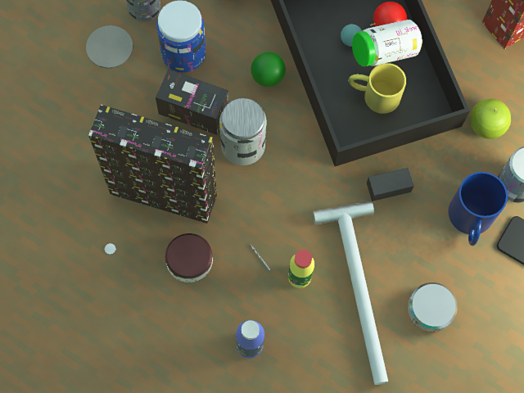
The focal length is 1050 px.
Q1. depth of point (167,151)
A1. 5.5 ft

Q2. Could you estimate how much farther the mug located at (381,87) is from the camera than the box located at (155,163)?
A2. 1.1 ft

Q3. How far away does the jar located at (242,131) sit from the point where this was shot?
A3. 6.1 ft

